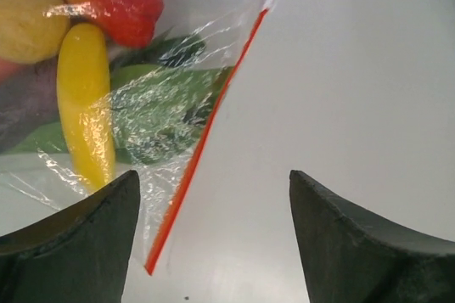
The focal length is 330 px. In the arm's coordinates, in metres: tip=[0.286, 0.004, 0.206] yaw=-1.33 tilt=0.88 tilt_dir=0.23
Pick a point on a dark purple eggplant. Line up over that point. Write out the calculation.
Dark purple eggplant: at (3, 112)
Going straight down, the gripper lands at: (215, 156)
Offset right in the picture: about -0.163 m
Offset up in the picture: about 0.040 m
Picture right, in the arm's axes = (cos(yaw), sin(yaw)) = (cos(-1.33), sin(-1.33)) = (0.238, -0.971)
Picture up, in the arm's axes = (-sin(yaw), cos(yaw)) = (0.971, 0.238)
Move = offset right * picture right + offset up * picture up = -0.163 * (0.238, -0.971) + 0.040 * (0.971, 0.238) = (0.000, 0.168) m
Target = tip + move = (0.286, 0.004) + (0.000, 0.168) = (0.286, 0.172) m
Distance to move = sqrt(0.000^2 + 0.168^2) = 0.168 m
Already lined up (within 0.02 m)? 0.168 >= 0.02, so no
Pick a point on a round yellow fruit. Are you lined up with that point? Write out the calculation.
Round yellow fruit: at (20, 23)
Going straight down, the gripper lands at: (215, 156)
Offset right in the picture: about -0.142 m
Offset up in the picture: about 0.105 m
Picture right, in the arm's axes = (cos(yaw), sin(yaw)) = (cos(-1.33), sin(-1.33)) = (0.238, -0.971)
Picture up, in the arm's axes = (-sin(yaw), cos(yaw)) = (0.971, 0.238)
Move = offset right * picture right + offset up * picture up = -0.142 * (0.238, -0.971) + 0.105 * (0.971, 0.238) = (0.068, 0.163) m
Target = tip + move = (0.286, 0.004) + (0.068, 0.163) = (0.354, 0.167) m
Distance to move = sqrt(0.068^2 + 0.163^2) = 0.177 m
Lined up (within 0.02 m)? 0.177 >= 0.02, so no
